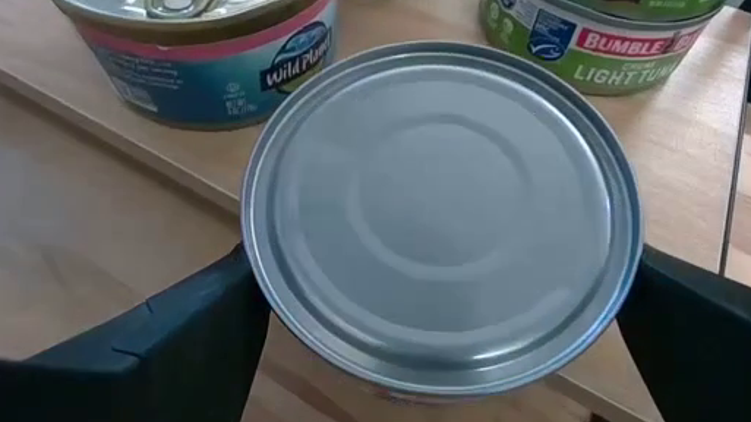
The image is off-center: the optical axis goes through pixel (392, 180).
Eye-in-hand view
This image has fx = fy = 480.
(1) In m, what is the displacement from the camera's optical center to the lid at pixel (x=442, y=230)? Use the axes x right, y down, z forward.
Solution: [0.008, 0.010, 0.090]
